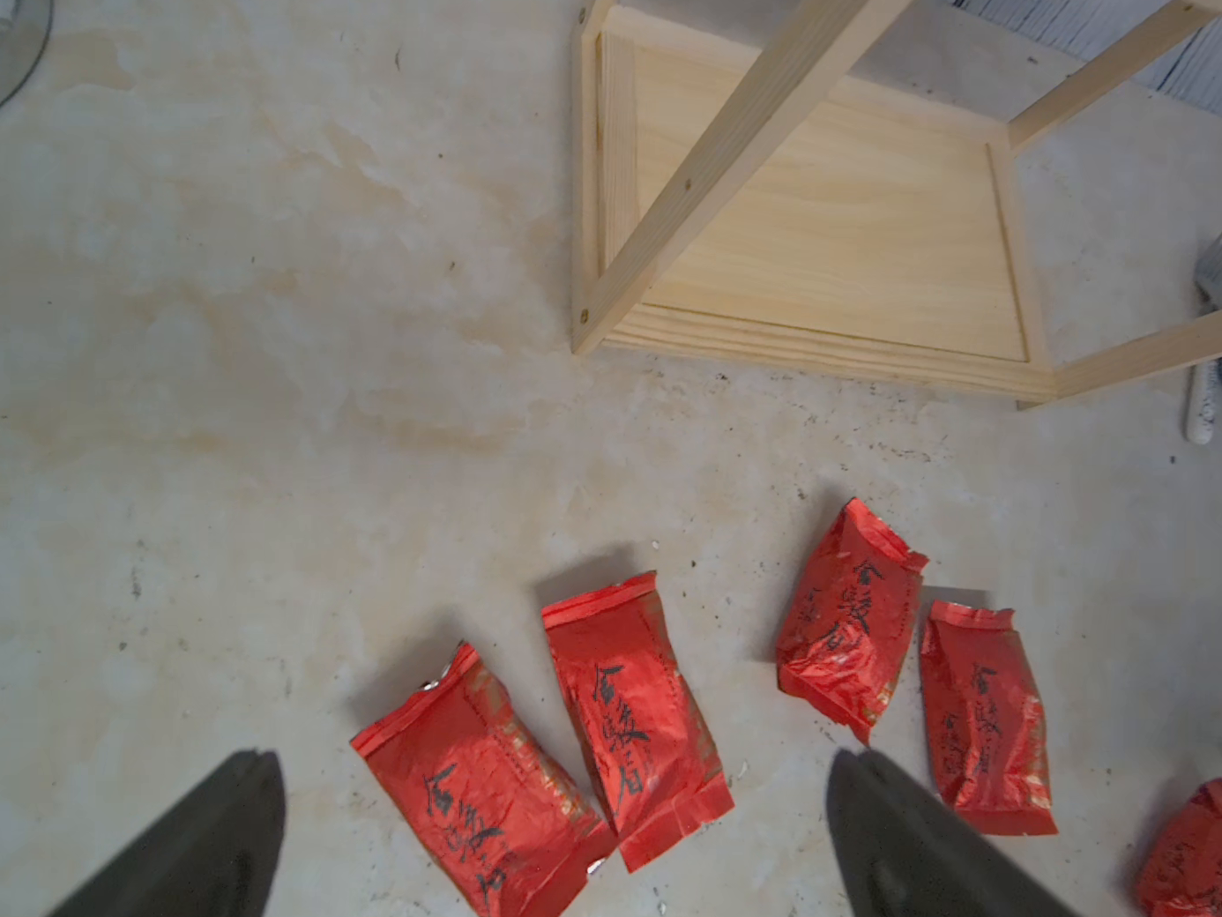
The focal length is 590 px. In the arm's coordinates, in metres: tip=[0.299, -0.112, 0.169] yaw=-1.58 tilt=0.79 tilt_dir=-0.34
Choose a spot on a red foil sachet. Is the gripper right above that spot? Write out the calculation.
Red foil sachet: pixel (1209, 880)
Spot straight below the gripper: (420, 669)
Offset right in the picture ≈ 0.401 m
Offset up in the picture ≈ -0.107 m
Picture right, in the arm's axes = (cos(yaw), sin(yaw)) = (cos(-1.58), sin(-1.58)) = (-0.009, -1.000)
Picture up, in the arm's axes = (-sin(yaw), cos(yaw)) = (1.000, -0.009)
Move = offset right · picture right + offset up · picture up = 0.401 · (-0.009, -1.000) + (-0.107) · (1.000, -0.009) = (-0.111, -0.400) m
New position = tip + move = (0.299, -0.112) + (-0.111, -0.400) = (0.188, -0.512) m
Length of the move = √((-0.111)² + (-0.400)²) = 0.415 m
Lined up (within 0.02 m)? 0.415 ≥ 0.02, so no
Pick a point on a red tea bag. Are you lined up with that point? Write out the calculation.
Red tea bag: pixel (845, 637)
Spot straight below the gripper: (420, 669)
Offset right in the picture ≈ 0.186 m
Offset up in the picture ≈ 0.009 m
Picture right, in the arm's axes = (cos(yaw), sin(yaw)) = (cos(-1.58), sin(-1.58)) = (-0.009, -1.000)
Picture up, in the arm's axes = (-sin(yaw), cos(yaw)) = (1.000, -0.009)
Move = offset right · picture right + offset up · picture up = 0.186 · (-0.009, -1.000) + 0.009 · (1.000, -0.009) = (0.007, -0.186) m
New position = tip + move = (0.299, -0.112) + (0.007, -0.186) = (0.306, -0.298) m
Length of the move = √(0.007² + (-0.186)²) = 0.186 m
Lined up (within 0.02 m)? 0.186 ≥ 0.02, so no
